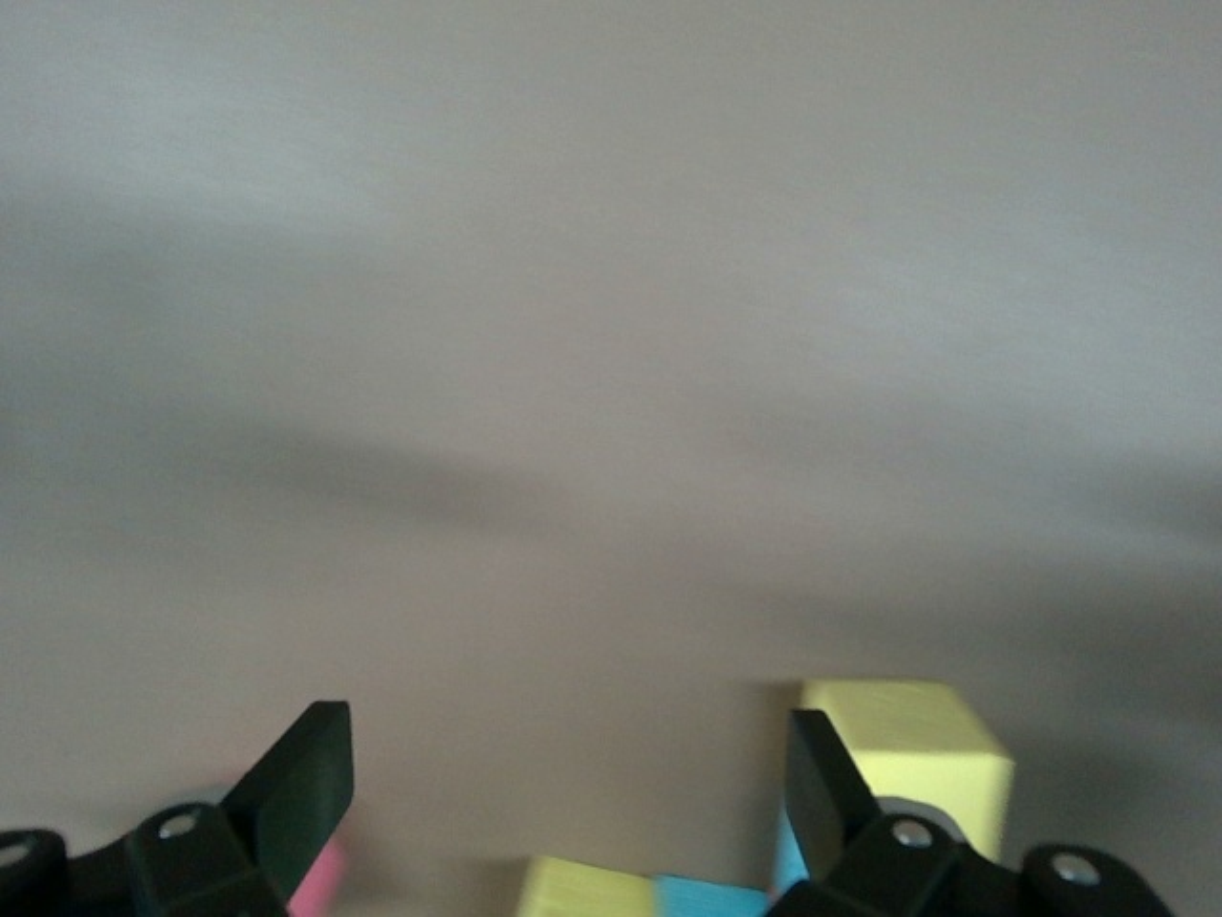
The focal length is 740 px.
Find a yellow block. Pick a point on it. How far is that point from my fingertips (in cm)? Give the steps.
Where the fingertips would meet: pixel (570, 746), depth ≈ 16.4 cm
Yellow block: pixel (562, 889), depth ≈ 35.1 cm
Ahead = object depth − fingertip depth = 35.1 − 16.4 = 18.7 cm
Right of the fingertips ≈ -1.6 cm
Down from the fingertips ≈ 14.0 cm
Distance = √(ahead² + right² + down²) = √(18.7² + (-1.6)² + 14.0²) = 23.4 cm
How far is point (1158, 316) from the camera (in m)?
0.309
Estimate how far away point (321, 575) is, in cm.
33.3
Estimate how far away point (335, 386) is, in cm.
31.3
